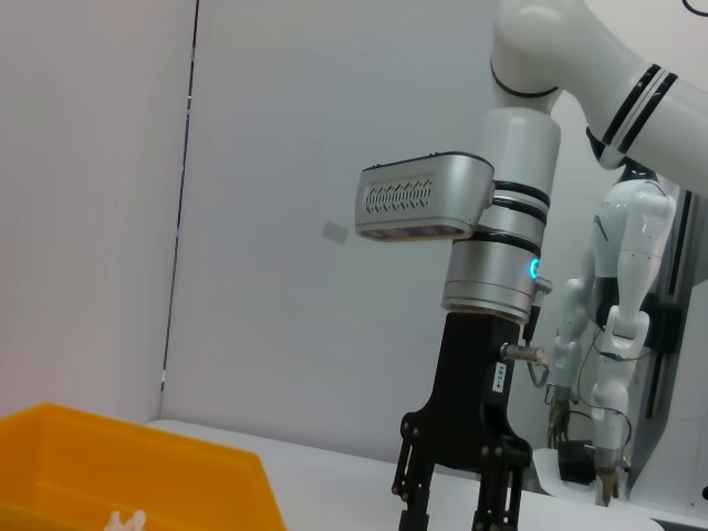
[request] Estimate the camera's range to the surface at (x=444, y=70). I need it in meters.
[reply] around 0.771 meters
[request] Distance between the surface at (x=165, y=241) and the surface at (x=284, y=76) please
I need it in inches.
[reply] around 9.5 inches
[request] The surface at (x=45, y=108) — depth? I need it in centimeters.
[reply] around 56.2 centimeters
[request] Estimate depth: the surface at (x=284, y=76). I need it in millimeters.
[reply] around 801 millimeters
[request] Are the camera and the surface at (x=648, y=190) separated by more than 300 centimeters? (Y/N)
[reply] N
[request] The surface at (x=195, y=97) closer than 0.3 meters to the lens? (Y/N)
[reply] N
